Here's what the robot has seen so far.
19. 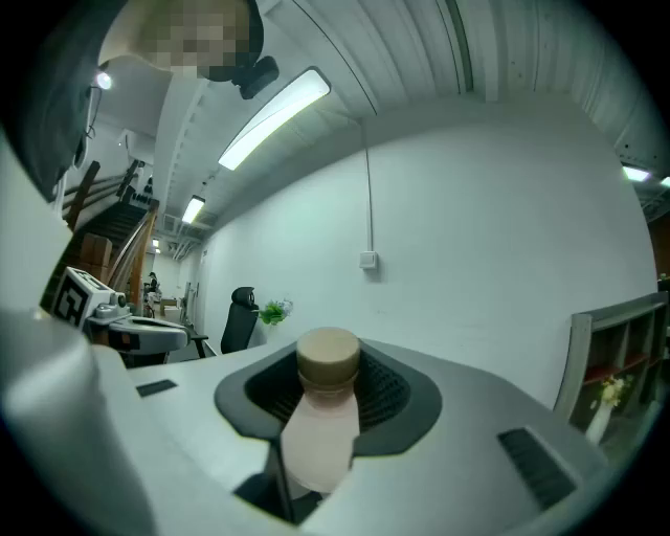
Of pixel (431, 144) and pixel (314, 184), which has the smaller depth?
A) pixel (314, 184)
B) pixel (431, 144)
B
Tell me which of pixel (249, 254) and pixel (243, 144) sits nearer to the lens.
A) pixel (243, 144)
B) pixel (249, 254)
A
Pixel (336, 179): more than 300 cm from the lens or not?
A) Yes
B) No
B
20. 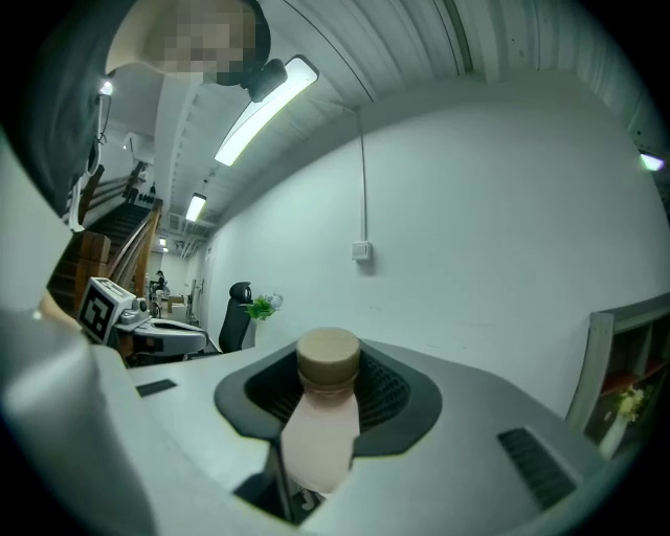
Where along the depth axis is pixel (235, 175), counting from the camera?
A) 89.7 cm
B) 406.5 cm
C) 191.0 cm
C
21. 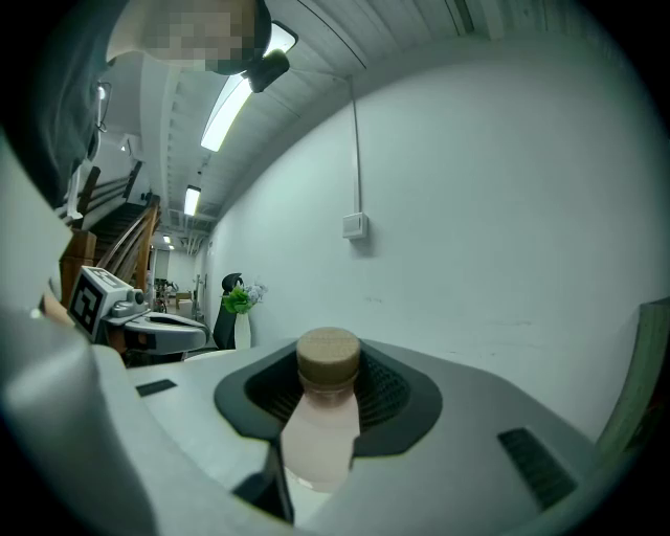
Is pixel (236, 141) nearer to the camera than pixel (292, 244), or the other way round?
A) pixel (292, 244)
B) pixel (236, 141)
A
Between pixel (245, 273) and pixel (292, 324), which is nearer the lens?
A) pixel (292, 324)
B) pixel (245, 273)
A
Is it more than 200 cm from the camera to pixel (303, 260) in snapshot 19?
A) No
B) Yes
A
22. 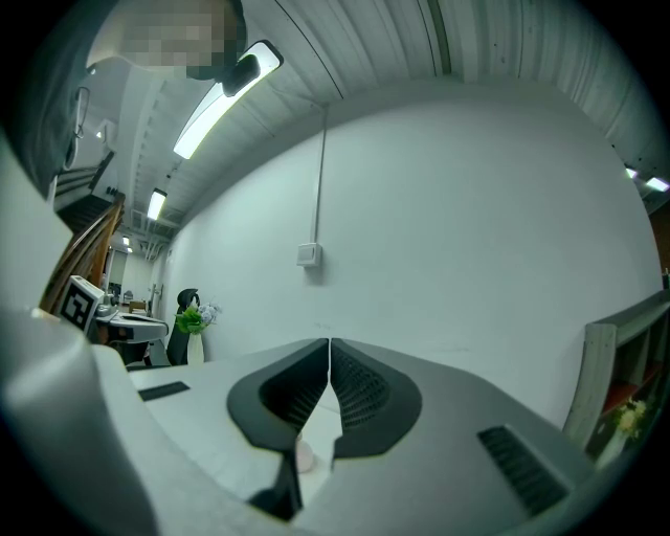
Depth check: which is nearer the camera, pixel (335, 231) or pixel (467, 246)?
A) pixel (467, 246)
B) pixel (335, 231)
A
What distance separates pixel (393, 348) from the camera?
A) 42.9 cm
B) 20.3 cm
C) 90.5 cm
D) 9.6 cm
A
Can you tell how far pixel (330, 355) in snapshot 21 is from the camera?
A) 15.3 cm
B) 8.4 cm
B
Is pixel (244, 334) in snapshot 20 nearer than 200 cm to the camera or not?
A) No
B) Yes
B
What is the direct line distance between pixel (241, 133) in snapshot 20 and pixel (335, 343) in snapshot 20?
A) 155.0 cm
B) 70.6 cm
A
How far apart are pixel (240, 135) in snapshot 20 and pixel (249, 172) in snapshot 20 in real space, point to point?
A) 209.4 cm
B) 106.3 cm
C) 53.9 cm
B
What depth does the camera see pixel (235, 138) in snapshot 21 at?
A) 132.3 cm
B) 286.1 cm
A
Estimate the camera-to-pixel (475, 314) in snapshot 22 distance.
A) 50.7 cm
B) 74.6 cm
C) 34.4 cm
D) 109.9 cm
C
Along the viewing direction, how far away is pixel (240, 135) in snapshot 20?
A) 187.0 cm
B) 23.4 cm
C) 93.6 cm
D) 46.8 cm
C
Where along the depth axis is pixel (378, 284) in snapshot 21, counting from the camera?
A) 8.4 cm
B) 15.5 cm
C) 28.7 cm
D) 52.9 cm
D
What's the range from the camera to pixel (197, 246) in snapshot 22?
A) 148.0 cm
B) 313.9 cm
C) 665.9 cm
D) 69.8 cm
A
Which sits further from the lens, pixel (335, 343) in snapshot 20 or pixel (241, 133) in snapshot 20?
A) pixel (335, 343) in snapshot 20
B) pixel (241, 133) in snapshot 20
B
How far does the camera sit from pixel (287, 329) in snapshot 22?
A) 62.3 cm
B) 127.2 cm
A
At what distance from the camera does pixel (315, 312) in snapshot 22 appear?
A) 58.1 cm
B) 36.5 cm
A
